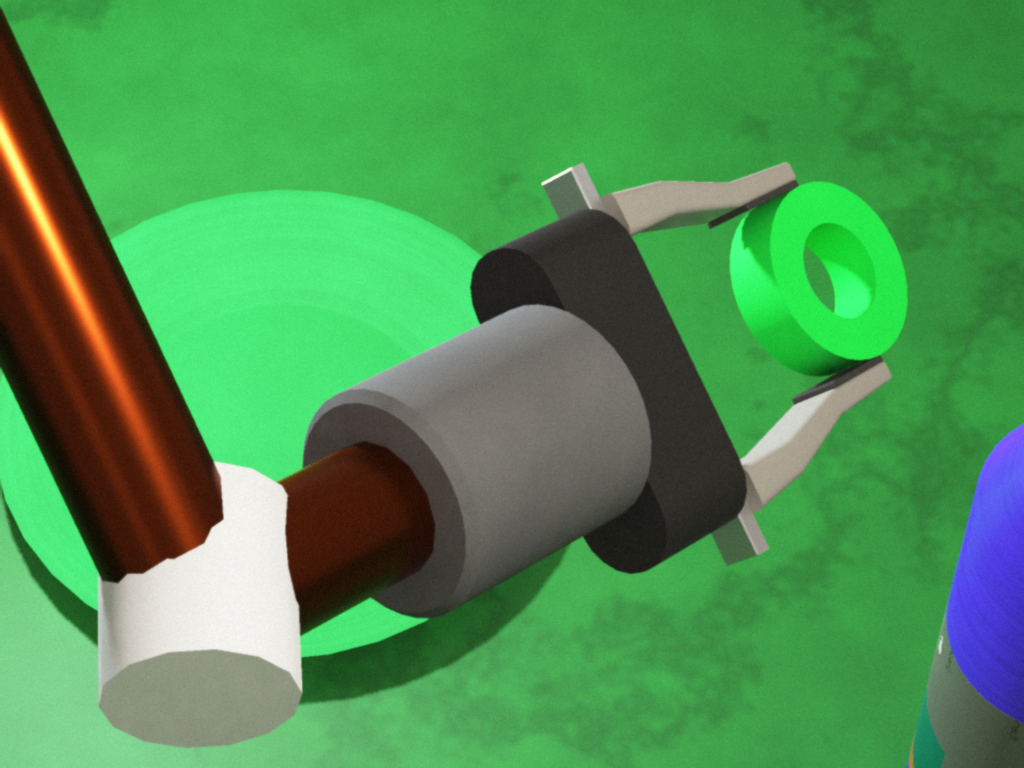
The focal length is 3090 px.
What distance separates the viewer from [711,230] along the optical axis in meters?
1.414

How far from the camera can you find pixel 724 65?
1.470 meters

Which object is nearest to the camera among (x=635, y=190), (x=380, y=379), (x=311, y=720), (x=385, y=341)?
(x=380, y=379)

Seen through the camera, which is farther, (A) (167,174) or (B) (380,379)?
(A) (167,174)

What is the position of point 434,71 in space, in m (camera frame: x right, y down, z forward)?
(-0.037, -0.148, 1.466)

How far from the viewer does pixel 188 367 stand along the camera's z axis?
1.362 metres

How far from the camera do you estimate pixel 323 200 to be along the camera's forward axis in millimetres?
1394

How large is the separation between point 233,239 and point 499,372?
1.794 ft

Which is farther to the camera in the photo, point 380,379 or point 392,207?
point 392,207

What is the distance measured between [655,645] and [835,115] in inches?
11.89

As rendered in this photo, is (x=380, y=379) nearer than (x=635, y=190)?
Yes

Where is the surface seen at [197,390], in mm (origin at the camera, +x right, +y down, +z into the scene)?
(-138, 3, 1355)

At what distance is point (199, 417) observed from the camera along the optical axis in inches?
53.02

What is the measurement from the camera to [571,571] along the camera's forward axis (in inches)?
51.53

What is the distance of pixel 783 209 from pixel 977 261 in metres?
0.446

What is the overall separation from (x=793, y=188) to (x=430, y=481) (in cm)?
20.3

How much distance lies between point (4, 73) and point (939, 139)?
74.5cm

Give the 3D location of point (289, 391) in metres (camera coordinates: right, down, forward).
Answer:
(-0.098, 0.003, 1.355)

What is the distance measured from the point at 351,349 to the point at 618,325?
47.3 cm

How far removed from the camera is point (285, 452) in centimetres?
133.7

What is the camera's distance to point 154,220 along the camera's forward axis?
138.6cm

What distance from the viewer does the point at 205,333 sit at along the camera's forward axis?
1372 mm

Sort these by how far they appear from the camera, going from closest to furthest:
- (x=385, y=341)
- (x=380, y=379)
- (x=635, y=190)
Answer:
1. (x=380, y=379)
2. (x=635, y=190)
3. (x=385, y=341)
